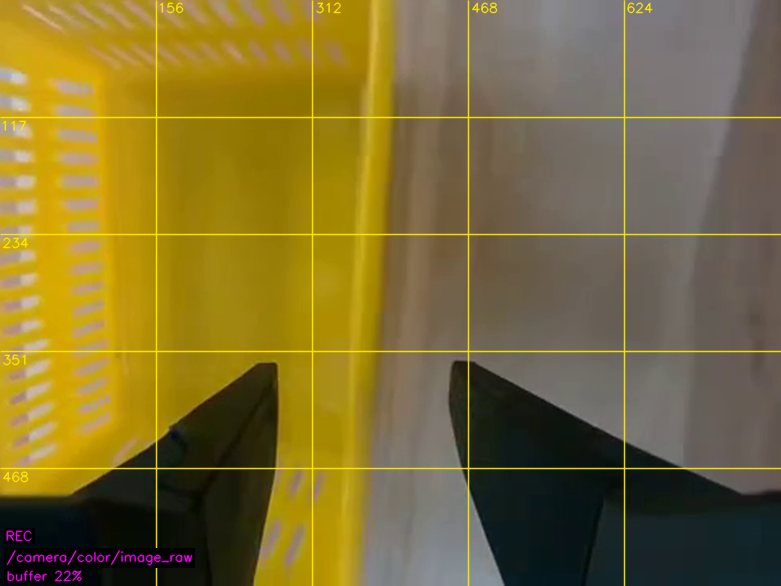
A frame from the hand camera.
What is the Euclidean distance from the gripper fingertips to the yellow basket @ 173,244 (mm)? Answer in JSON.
{"result_mm": 105}
